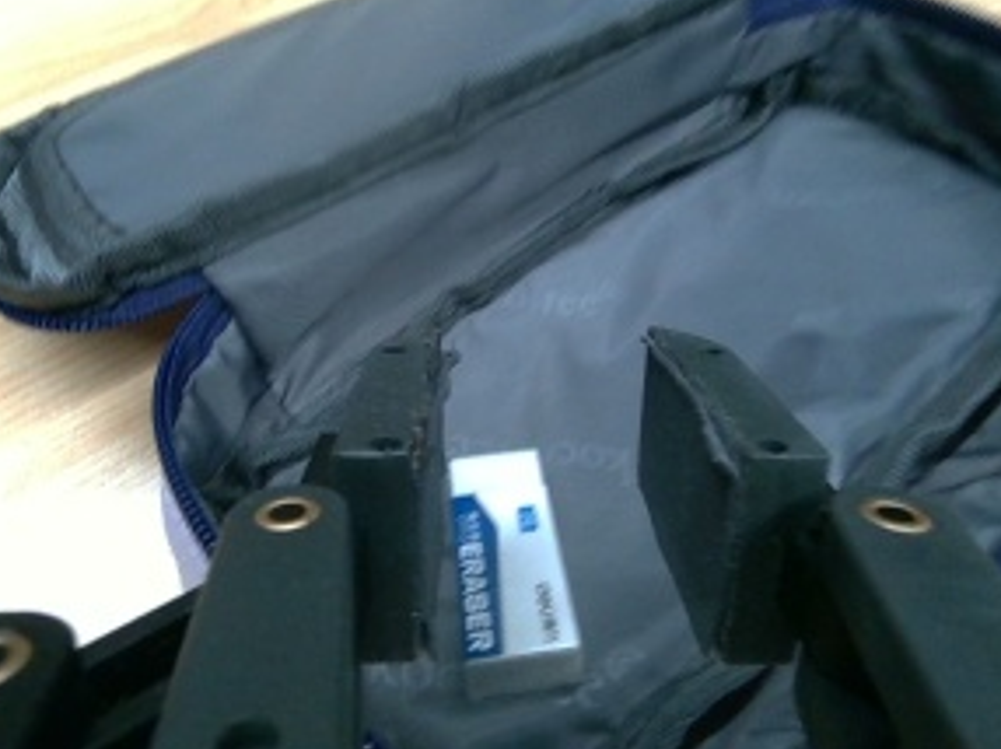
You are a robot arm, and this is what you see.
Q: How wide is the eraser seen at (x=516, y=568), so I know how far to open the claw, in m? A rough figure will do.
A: ~0.02m
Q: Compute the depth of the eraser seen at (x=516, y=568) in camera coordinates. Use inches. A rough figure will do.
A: ~5in
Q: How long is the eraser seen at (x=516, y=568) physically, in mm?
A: ~41mm
